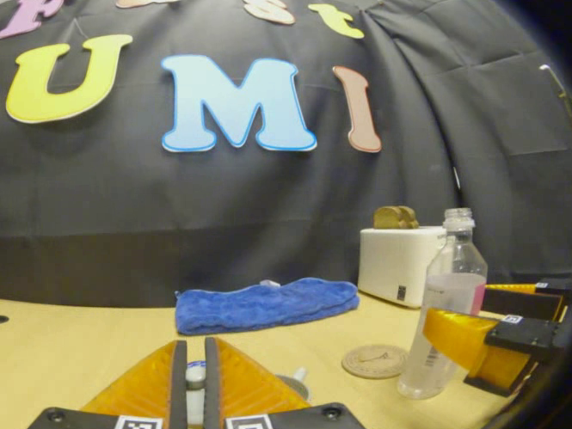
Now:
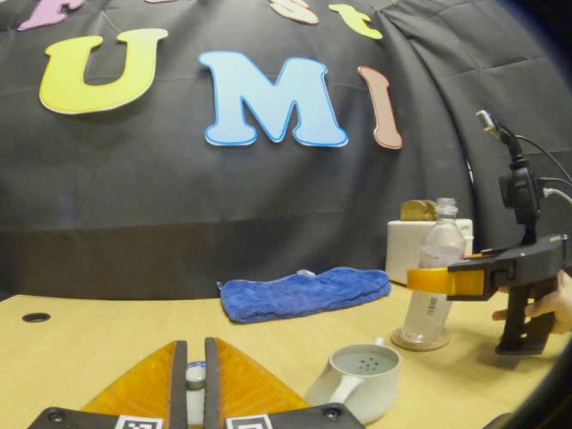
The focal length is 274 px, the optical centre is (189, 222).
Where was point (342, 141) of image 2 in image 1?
[310, 145]
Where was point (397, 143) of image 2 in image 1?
[375, 146]
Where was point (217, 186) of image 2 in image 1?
[173, 193]
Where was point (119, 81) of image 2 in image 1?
[79, 88]
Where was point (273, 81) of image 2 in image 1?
[238, 84]
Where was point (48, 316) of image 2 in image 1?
[7, 319]
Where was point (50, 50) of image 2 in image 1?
[20, 59]
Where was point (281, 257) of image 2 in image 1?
[242, 266]
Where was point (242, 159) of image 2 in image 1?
[200, 165]
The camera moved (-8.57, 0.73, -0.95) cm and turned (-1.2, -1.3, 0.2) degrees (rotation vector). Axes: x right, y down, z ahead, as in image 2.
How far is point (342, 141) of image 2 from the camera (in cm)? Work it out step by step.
Same point in image 1: (310, 145)
Lens distortion: too large to triangulate
Depth ≈ 62.6 cm
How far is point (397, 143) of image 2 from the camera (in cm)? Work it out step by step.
Same point in image 1: (375, 146)
Lens distortion: too large to triangulate
Depth ≈ 65.6 cm
